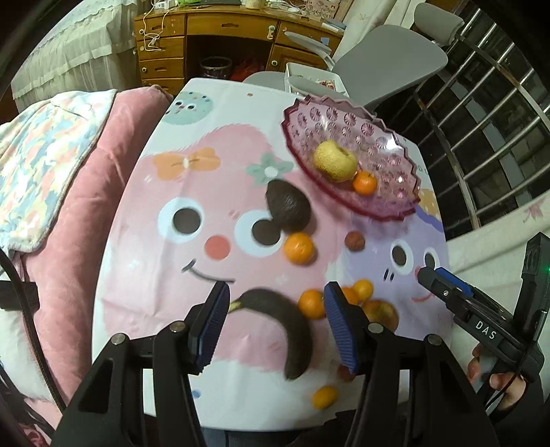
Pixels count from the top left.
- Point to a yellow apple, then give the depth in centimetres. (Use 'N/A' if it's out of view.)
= <333, 161>, 29.7 cm
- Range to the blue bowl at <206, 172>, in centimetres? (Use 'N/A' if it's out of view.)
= N/A
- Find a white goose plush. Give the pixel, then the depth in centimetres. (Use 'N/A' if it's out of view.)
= N/A
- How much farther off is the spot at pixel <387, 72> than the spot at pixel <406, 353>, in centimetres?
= 39.6
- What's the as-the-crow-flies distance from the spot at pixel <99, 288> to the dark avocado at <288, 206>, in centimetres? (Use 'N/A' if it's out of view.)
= 28.4
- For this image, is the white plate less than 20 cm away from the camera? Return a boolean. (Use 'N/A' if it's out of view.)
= N/A
